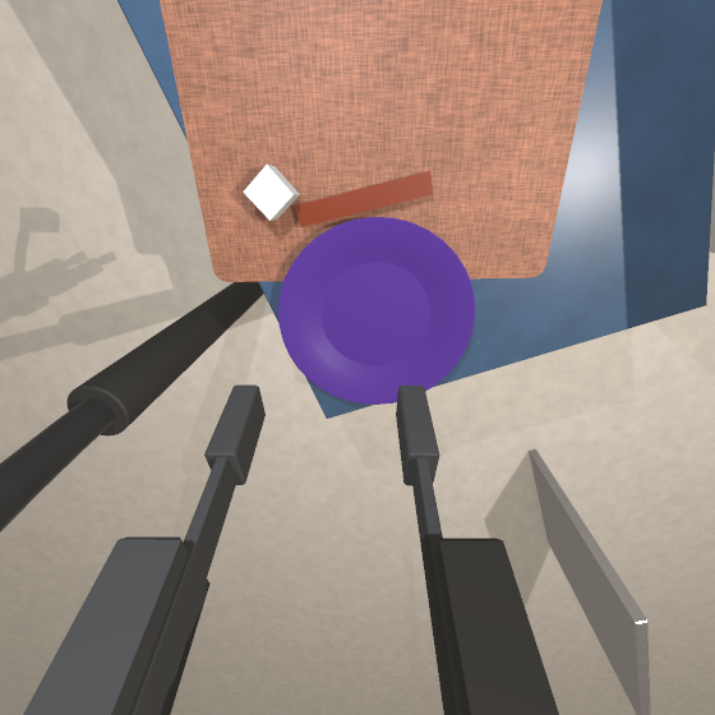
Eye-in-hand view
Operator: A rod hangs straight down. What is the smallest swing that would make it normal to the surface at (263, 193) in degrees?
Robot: 0
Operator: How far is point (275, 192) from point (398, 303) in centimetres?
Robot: 19.3
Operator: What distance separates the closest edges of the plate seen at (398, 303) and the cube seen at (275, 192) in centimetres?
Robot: 4.4
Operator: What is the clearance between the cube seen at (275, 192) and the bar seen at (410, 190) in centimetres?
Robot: 0.5
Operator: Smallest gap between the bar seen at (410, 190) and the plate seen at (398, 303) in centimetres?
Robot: 1.2
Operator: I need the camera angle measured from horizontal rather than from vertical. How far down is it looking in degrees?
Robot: 64
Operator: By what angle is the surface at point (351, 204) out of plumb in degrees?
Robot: 90
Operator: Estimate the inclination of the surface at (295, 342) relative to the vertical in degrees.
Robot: 68
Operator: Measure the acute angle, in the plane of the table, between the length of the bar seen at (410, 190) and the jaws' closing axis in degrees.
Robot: 13
